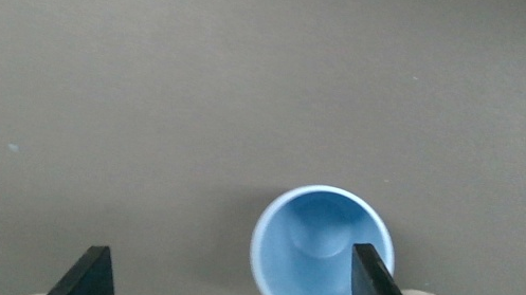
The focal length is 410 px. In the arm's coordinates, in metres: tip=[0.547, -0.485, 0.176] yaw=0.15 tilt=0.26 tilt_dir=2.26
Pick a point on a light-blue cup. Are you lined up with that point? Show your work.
Light-blue cup: at (306, 233)
Spot straight below the gripper: (275, 222)
Error right in the picture ≈ 0.024 m
Error up in the picture ≈ -0.011 m
Picture right, in the arm's axes = (cos(yaw), sin(yaw)) = (cos(0.15), sin(0.15)) = (0.989, 0.149)
Picture up, in the arm's axes = (-sin(yaw), cos(yaw)) = (-0.149, 0.989)
Move = error right × picture right + error up × picture up = 0.024 × (0.989, 0.149) + (-0.011) × (-0.149, 0.989) = (0.025, -0.007) m
Goal = tip + move = (0.547, -0.485) + (0.025, -0.007) = (0.572, -0.492) m
Distance to move = √(0.025² + (-0.007)²) = 0.026 m
Lined up (within 0.02 m)? 0.026 ≥ 0.02, so no
